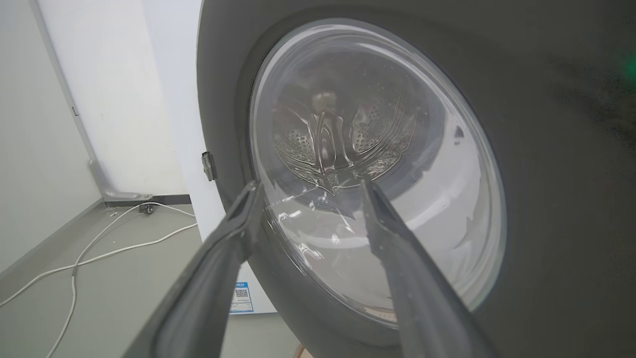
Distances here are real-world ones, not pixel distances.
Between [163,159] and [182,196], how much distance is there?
0.616 ft

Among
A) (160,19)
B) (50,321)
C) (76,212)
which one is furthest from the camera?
(76,212)

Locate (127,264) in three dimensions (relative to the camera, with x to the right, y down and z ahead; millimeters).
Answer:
(-644, 319, 817)

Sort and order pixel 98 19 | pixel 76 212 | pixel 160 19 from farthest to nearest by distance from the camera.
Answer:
pixel 76 212 → pixel 98 19 → pixel 160 19

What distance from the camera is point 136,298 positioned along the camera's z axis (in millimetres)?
694

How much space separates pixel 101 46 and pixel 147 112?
0.857 ft

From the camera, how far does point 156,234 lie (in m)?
0.952

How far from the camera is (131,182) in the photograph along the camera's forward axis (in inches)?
42.35

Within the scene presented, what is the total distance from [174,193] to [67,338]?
2.049 feet

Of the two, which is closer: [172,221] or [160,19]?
[160,19]

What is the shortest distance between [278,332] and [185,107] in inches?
21.28

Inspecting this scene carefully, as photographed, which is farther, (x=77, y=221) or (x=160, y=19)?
(x=77, y=221)

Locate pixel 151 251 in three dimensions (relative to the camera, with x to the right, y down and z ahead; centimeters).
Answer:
(-59.3, 29.1, 86.9)

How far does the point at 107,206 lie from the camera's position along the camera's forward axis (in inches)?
43.28

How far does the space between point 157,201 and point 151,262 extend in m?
0.377

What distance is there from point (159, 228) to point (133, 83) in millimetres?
573

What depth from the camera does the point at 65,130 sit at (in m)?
0.906

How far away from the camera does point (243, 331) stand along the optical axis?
591 millimetres

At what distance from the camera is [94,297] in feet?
2.294

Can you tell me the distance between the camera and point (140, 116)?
95.6 centimetres

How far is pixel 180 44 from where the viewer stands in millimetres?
350

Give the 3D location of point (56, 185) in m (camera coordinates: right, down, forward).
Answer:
(-0.967, 0.053, 0.871)
